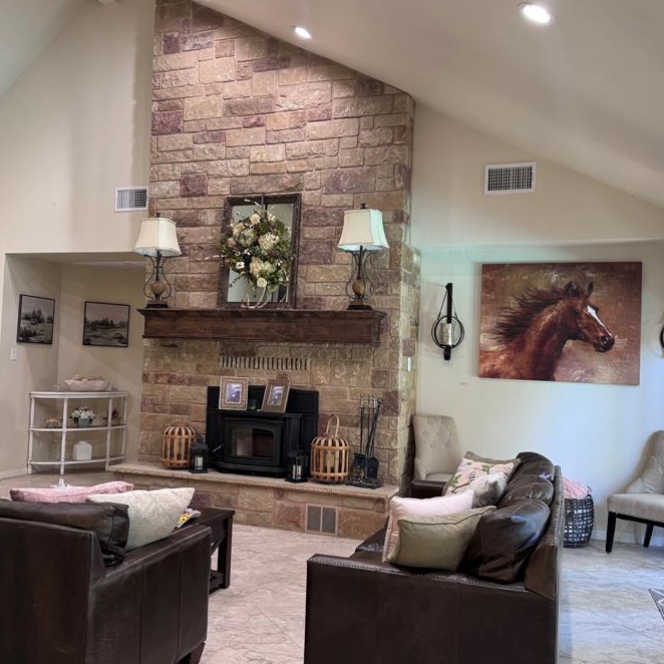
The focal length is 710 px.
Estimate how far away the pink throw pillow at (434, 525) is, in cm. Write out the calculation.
Edge pixels: (388, 512), (483, 512)
Physical size: about 38.2 cm
Size in the image = 483 - 388 = 95 px
Depth = focal length * physical size / size in the image = 710 * 38.2 / 95 = 285.5 cm
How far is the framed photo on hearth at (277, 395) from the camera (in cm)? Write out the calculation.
Edge pixels: (279, 378), (273, 412)
Physical size: about 29.4 cm
Size in the image = sqrt((279 - 273)^2 + (412 - 378)^2) = 35 px
Depth = focal length * physical size / size in the image = 710 * 29.4 / 35 = 596.4 cm
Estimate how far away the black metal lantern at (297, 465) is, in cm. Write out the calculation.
Edge pixels: (299, 446), (298, 483)
Physical size: about 29.0 cm
Size in the image = sqrt((299 - 298)^2 + (483 - 446)^2) = 37 px
Depth = focal length * physical size / size in the image = 710 * 29.0 / 37 = 556.5 cm
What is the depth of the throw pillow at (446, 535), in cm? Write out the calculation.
Edge pixels: (396, 521), (494, 509)
Physical size: about 36.2 cm
Size in the image = sqrt((494 - 396)^2 + (521 - 509)^2) = 99 px
Depth = focal length * physical size / size in the image = 710 * 36.2 / 99 = 259.6 cm
